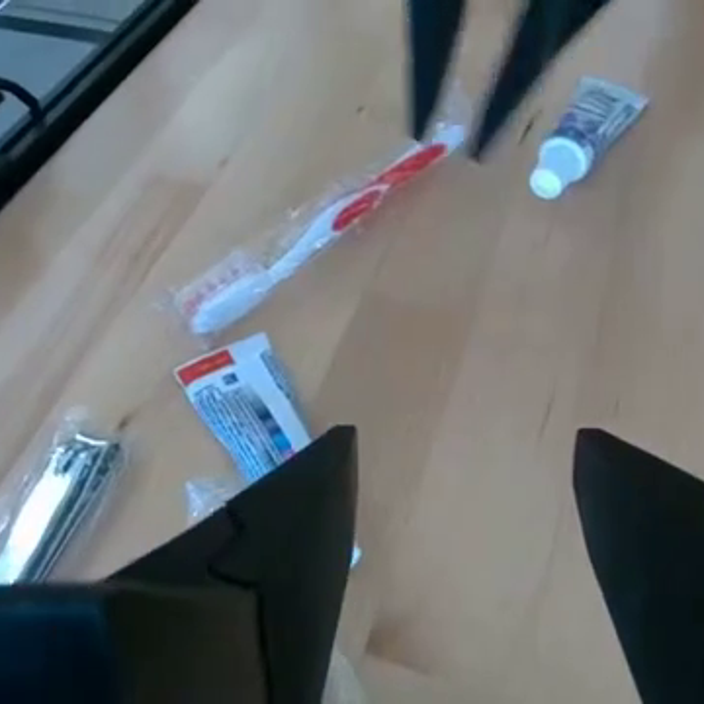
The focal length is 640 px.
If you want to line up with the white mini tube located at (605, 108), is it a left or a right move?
Right.
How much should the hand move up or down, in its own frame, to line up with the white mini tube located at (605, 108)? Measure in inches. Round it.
The gripper should go 2 inches up.
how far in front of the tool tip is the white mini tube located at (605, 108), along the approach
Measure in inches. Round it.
Estimated 9 inches.
